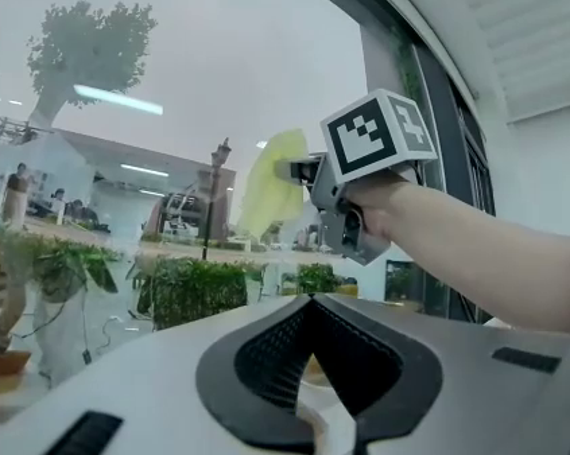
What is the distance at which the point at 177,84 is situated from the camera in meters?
0.35

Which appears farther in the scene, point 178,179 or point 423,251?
point 178,179

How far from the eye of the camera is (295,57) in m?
0.47

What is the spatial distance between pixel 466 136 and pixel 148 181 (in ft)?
4.58

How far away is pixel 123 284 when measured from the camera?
35.8 centimetres

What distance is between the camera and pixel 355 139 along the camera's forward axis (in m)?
0.15

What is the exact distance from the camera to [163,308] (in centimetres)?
39.1

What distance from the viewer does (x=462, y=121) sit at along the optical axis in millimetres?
729

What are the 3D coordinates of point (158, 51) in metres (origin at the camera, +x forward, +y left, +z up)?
(0.319, 0.301, 0.381)

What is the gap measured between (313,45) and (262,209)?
612 mm

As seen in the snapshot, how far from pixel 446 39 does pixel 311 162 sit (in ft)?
5.24

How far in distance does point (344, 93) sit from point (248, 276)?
0.64 m

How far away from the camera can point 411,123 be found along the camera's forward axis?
0.460ft

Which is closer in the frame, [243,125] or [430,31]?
[243,125]

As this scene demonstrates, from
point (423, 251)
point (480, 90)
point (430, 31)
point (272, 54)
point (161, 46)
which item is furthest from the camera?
point (480, 90)

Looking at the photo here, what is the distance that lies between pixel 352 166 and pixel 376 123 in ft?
0.14

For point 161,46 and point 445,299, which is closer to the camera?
point 161,46

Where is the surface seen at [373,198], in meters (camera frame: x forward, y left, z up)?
(0.173, -0.081, 0.025)

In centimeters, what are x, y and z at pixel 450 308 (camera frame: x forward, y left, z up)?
(69.3, -69.0, -37.6)

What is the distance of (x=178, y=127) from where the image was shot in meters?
0.36

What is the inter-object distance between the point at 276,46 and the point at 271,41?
0.02 metres

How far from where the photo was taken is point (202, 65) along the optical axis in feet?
1.22

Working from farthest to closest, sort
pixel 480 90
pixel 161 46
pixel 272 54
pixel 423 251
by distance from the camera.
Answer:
1. pixel 480 90
2. pixel 272 54
3. pixel 161 46
4. pixel 423 251
